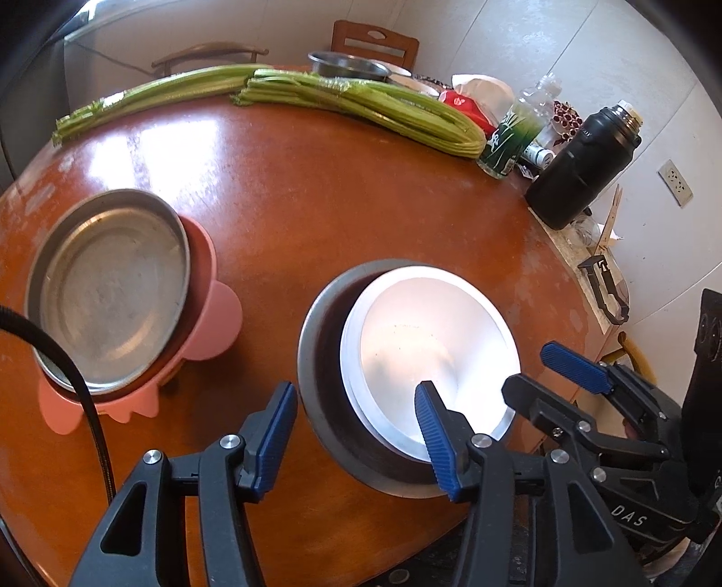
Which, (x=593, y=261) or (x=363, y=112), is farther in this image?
(x=593, y=261)

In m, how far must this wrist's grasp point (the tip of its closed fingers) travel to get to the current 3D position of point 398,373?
0.046

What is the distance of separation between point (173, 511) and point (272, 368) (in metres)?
0.120

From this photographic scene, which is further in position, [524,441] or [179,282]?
[524,441]

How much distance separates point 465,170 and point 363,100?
19.2 cm

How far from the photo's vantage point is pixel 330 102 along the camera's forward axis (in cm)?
32.1

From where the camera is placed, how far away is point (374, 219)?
25.4 cm

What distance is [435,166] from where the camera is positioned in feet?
1.132

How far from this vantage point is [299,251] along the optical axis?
0.213 m

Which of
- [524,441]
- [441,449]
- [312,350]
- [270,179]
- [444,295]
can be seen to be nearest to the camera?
[441,449]

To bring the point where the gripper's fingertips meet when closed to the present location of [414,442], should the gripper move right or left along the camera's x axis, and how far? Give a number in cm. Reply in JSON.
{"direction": "right", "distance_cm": 2.4}

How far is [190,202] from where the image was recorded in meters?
0.203

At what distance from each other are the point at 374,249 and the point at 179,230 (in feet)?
0.520

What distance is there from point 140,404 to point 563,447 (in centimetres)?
20.2

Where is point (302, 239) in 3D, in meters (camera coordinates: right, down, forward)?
(-0.046, -0.062, 0.218)

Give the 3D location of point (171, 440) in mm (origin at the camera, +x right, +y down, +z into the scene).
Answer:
(-113, 75, 127)

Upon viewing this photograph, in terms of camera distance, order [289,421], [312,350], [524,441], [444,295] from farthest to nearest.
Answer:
[524,441]
[444,295]
[312,350]
[289,421]

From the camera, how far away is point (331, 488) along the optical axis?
0.478ft

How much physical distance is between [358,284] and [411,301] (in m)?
0.036

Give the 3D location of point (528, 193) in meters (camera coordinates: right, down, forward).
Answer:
(0.311, -0.222, 0.400)

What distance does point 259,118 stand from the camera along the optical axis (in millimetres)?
290

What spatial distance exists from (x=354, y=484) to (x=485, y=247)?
277 mm

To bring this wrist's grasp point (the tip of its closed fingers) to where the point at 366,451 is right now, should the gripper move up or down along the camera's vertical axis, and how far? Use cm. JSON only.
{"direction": "down", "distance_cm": 2.7}

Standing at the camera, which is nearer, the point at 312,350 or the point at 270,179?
the point at 312,350

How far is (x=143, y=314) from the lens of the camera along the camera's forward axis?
0.441 feet

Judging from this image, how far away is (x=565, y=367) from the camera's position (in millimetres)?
147

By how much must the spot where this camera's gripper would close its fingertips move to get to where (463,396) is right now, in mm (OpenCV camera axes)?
(67, 17, 31)
